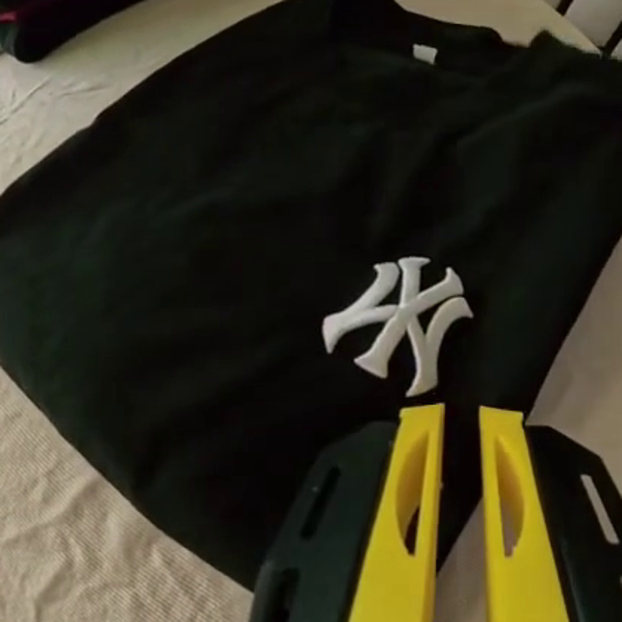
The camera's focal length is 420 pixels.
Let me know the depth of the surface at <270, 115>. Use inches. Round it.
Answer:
10
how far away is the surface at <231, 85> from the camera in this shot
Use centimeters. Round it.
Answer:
27
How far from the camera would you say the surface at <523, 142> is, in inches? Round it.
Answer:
9
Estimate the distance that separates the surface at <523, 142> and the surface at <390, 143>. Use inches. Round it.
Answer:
3
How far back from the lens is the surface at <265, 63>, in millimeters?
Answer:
279
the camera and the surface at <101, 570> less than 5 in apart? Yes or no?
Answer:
No
